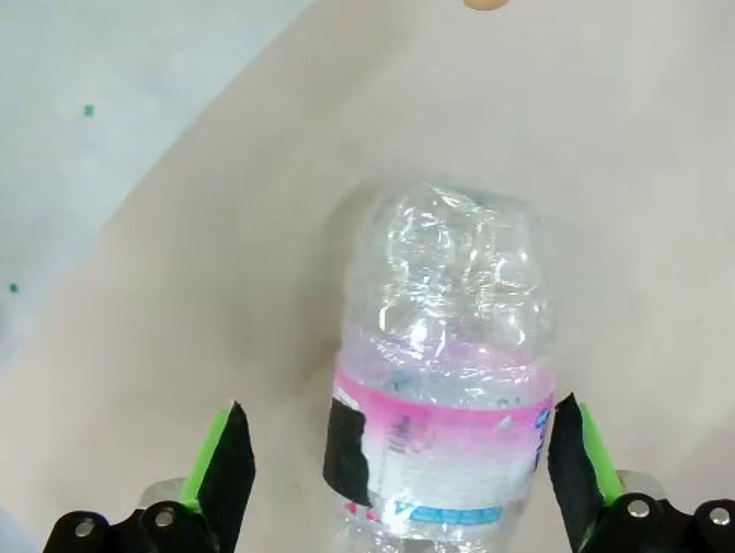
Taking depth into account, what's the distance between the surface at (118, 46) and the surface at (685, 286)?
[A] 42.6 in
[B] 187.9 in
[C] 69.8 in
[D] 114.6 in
[A]
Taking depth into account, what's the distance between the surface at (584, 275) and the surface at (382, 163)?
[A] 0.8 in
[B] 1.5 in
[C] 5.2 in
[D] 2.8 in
[D]
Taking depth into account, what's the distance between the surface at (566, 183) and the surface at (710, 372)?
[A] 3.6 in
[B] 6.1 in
[A]
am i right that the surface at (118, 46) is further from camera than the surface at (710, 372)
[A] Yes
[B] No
[A]
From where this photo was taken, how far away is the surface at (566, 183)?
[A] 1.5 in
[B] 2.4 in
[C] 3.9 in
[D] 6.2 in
[D]
